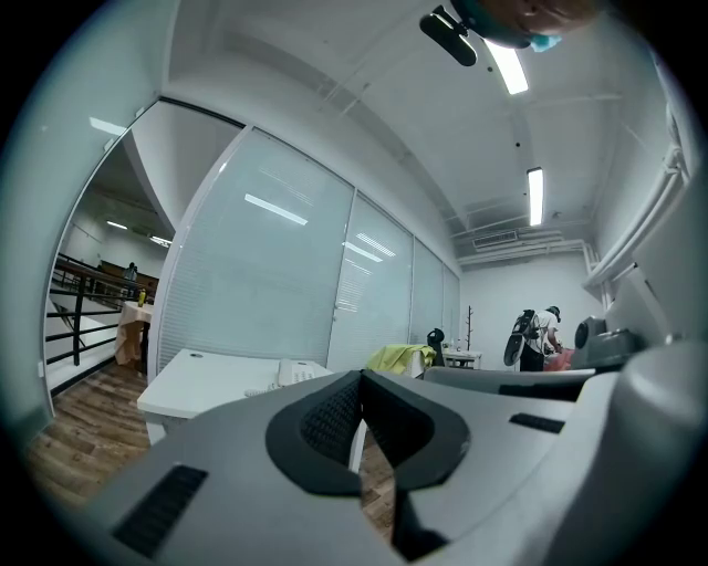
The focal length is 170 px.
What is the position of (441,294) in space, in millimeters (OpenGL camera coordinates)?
(1473, -175, -2683)

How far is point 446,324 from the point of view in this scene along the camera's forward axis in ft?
8.97

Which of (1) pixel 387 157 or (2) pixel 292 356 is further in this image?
(1) pixel 387 157

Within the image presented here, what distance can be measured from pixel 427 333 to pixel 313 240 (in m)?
1.96

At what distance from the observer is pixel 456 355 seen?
2040 millimetres

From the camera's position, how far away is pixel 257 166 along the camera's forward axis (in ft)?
3.11

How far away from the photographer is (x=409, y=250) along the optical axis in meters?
2.12

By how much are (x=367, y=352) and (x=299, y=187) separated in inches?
59.49

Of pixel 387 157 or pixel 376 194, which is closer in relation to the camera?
pixel 376 194

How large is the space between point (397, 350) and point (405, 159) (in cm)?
274.1

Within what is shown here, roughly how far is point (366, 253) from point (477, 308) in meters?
3.10

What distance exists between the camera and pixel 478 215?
107.37 inches

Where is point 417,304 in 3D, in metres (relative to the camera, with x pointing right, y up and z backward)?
(0.799, -0.262, -2.091)

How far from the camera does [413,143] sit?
1.82m

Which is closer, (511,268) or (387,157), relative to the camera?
(387,157)

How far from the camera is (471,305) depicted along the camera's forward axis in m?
3.26

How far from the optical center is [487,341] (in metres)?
2.82
